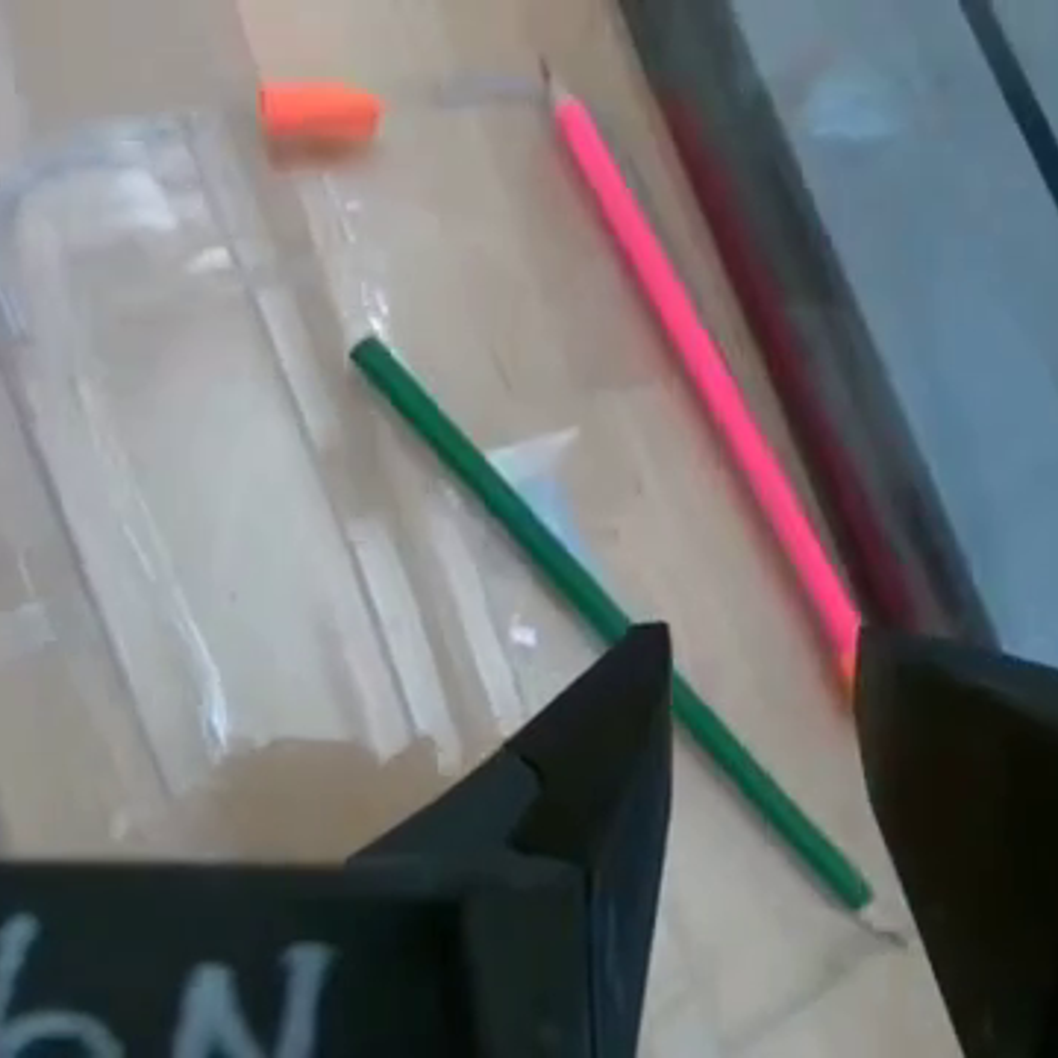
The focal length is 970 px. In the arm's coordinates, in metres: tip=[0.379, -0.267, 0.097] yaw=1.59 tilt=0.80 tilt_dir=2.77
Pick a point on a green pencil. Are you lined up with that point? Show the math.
Green pencil: pixel (571, 583)
Spot straight below the gripper: (542, 781)
Offset right in the picture ~ 0.003 m
Offset up in the picture ~ 0.041 m
Picture right, in the arm's axes = (cos(yaw), sin(yaw)) = (cos(1.59), sin(1.59)) = (-0.019, 1.000)
Picture up, in the arm's axes = (-sin(yaw), cos(yaw)) = (-1.000, -0.019)
Move = offset right * picture right + offset up * picture up = 0.003 * (-0.019, 1.000) + 0.041 * (-1.000, -0.019) = (-0.041, 0.002) m
Goal = tip + move = (0.379, -0.267) + (-0.041, 0.002) = (0.338, -0.265) m
Length of the move = sqrt((-0.041)**2 + 0.002**2) = 0.041 m
Lined up (within 0.02 m)? 0.041 >= 0.02, so no
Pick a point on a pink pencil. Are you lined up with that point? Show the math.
Pink pencil: pixel (624, 216)
Spot straight below the gripper: (542, 781)
Offset right in the picture ~ 0.012 m
Offset up in the picture ~ 0.137 m
Picture right, in the arm's axes = (cos(yaw), sin(yaw)) = (cos(1.59), sin(1.59)) = (-0.019, 1.000)
Picture up, in the arm's axes = (-sin(yaw), cos(yaw)) = (-1.000, -0.019)
Move = offset right * picture right + offset up * picture up = 0.012 * (-0.019, 1.000) + 0.137 * (-1.000, -0.019) = (-0.137, 0.009) m
Goal = tip + move = (0.379, -0.267) + (-0.137, 0.009) = (0.242, -0.258) m
Length of the move = sqrt((-0.137)**2 + 0.009**2) = 0.137 m
Lined up (within 0.02 m)? 0.137 >= 0.02, so no
